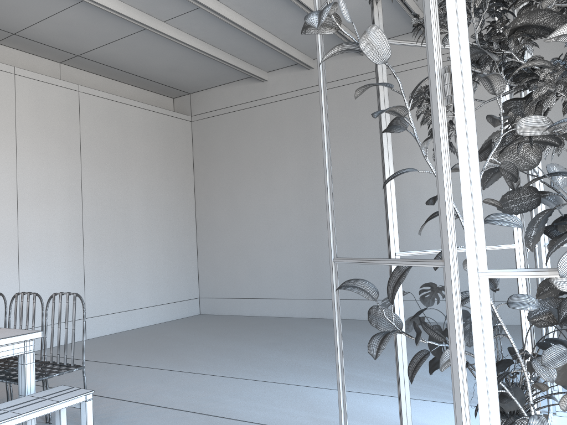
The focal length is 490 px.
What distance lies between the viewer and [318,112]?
323 inches

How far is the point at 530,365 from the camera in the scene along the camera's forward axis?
2065 millimetres

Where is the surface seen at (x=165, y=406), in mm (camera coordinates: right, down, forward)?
(-945, 1558, 3943)

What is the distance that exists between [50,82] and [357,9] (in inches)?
177

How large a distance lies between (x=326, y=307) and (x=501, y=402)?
6.30m

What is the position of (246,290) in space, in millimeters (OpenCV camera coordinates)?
(-676, 1407, 8880)

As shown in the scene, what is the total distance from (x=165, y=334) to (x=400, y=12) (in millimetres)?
5719

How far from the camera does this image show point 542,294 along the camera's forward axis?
2.45 metres

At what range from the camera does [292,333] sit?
682 centimetres

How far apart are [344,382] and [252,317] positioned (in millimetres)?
6723

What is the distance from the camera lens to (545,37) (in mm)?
2199

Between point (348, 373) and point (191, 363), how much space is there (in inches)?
70.6

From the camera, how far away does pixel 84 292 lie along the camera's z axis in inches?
289

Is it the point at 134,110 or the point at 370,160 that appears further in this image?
the point at 134,110

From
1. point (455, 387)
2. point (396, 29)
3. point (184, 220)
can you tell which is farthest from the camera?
point (184, 220)

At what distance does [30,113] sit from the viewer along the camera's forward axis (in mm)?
6833

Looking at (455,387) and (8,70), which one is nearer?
(455,387)

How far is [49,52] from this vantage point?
291 inches

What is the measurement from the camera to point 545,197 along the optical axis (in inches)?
97.0

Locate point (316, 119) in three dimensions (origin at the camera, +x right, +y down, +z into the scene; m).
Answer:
(0.55, -1.55, 8.21)

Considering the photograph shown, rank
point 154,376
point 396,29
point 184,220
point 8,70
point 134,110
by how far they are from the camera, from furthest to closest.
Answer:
1. point 184,220
2. point 134,110
3. point 396,29
4. point 8,70
5. point 154,376

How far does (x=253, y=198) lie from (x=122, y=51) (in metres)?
3.23
